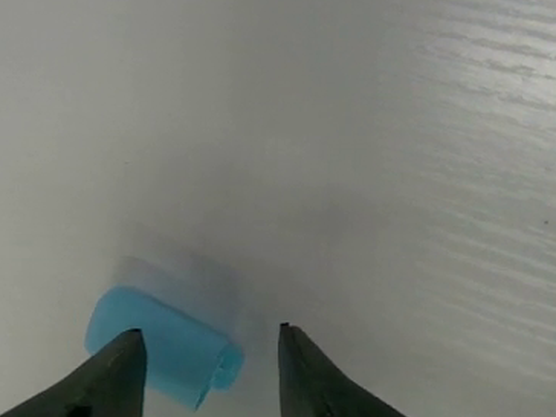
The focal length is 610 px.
Check the distance from my fingertips to the light blue cap. Report lengths in centimetres. Digits only. 1.7
